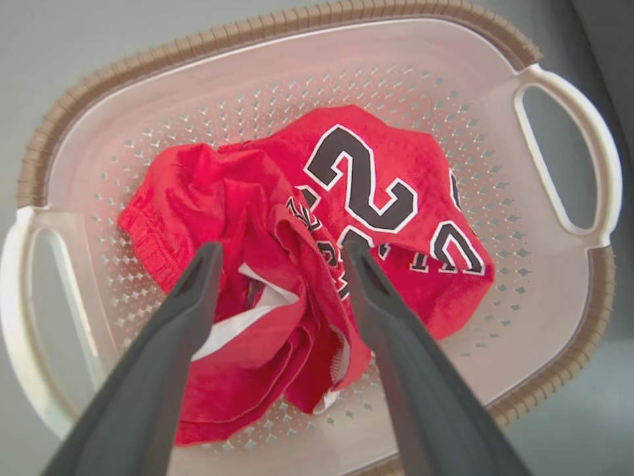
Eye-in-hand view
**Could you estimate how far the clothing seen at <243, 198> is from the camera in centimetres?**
About 18.0 centimeters.

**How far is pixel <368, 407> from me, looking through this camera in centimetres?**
About 19.6 centimeters.

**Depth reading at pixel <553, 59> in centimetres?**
About 37.6 centimeters.

